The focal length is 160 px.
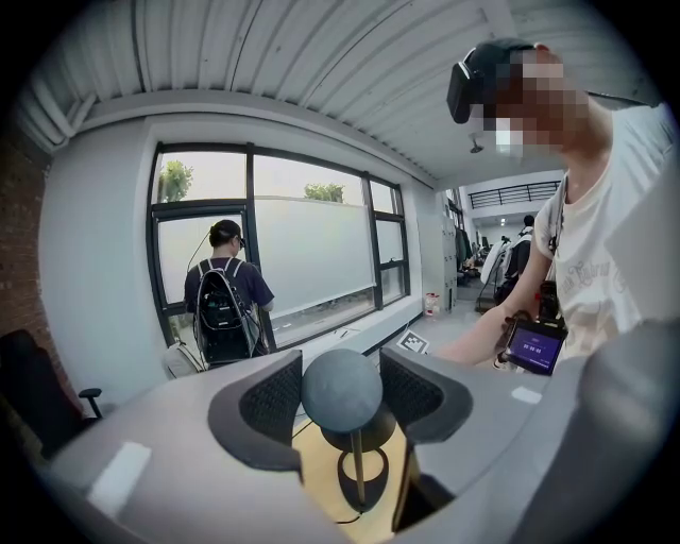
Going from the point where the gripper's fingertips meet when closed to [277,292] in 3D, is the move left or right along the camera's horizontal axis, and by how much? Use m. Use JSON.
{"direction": "left", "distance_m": 0.640}

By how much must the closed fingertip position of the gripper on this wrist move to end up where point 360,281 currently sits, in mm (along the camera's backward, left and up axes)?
(-2232, -316, -56)

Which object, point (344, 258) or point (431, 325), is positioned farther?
point (431, 325)

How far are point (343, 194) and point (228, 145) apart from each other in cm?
151.7

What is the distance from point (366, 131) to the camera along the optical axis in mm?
1680

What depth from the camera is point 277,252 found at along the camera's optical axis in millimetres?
1591

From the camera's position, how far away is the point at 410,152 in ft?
7.12

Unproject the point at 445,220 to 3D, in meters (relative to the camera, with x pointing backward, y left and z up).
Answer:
(-2.511, -1.933, 0.964)

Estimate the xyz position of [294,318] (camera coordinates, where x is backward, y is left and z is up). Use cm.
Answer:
(-175.3, 49.8, -50.8)

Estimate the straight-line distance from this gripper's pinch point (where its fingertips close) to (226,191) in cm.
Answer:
177.9

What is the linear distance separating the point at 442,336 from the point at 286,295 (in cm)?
235.1

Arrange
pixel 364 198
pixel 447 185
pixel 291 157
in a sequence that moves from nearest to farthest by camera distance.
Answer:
1. pixel 291 157
2. pixel 364 198
3. pixel 447 185

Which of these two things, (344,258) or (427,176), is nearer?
(344,258)

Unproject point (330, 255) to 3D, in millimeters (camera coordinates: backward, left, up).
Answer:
(-2001, 98, 228)

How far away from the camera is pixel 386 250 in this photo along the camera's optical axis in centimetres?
268.7

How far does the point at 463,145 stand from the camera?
1.76m

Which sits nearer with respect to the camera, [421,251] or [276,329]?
[276,329]

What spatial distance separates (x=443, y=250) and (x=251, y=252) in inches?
110.80

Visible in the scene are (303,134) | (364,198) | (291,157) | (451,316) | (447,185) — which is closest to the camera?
(303,134)

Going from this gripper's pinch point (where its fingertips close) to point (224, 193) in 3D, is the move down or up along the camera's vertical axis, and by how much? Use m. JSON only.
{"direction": "up", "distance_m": 0.813}

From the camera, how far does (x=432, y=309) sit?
8.875ft

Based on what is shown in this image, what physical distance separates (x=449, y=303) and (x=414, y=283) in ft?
2.64

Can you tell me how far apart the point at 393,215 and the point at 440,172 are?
5.569 ft

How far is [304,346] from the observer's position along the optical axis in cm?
164.1

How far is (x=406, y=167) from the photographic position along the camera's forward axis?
92.15 inches

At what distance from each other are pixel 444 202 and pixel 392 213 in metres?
2.33

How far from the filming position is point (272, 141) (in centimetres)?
133.2
